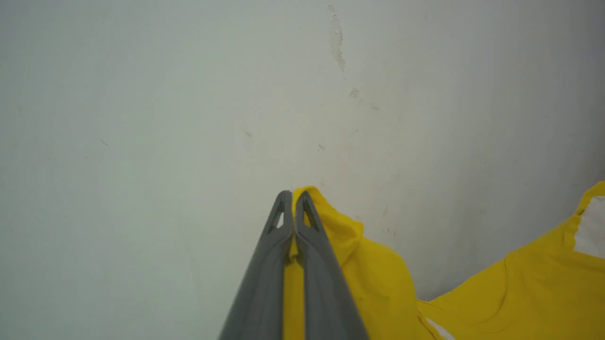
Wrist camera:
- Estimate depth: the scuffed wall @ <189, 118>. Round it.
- 0.34 meters
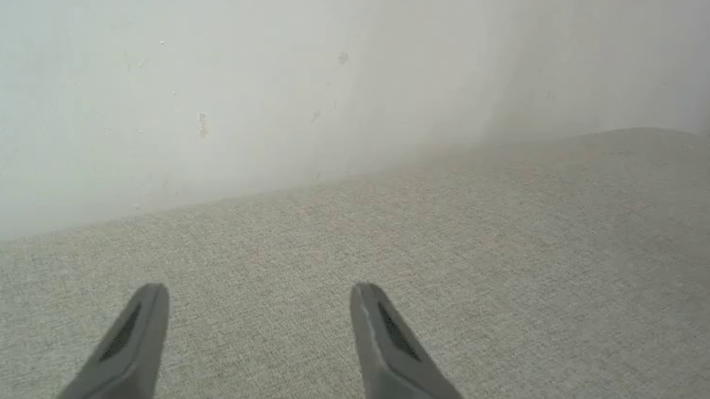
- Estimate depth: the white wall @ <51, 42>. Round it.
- 0.27 meters
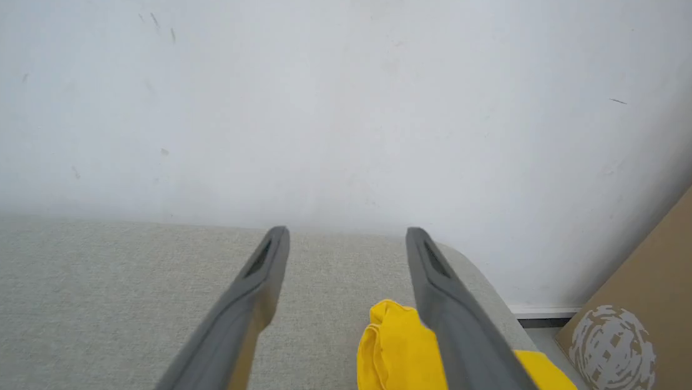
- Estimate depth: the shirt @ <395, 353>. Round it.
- 0.23 meters
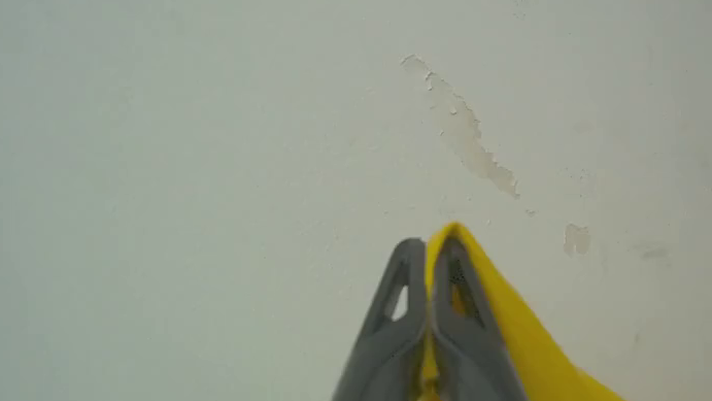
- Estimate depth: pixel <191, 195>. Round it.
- 0.27 meters
